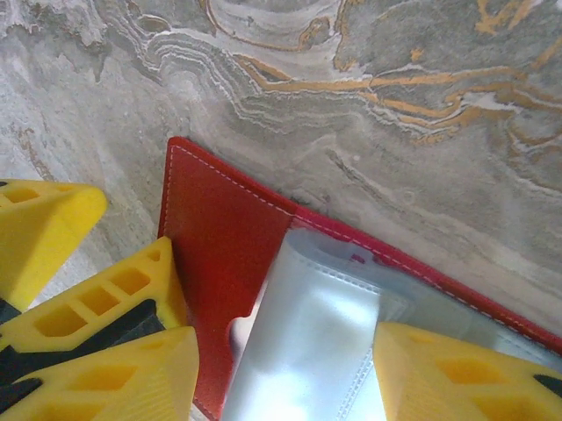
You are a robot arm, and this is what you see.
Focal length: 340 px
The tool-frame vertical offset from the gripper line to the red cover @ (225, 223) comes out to 1.7 cm up.
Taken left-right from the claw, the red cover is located 2.1 cm left.
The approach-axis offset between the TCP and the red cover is 3.7 cm.
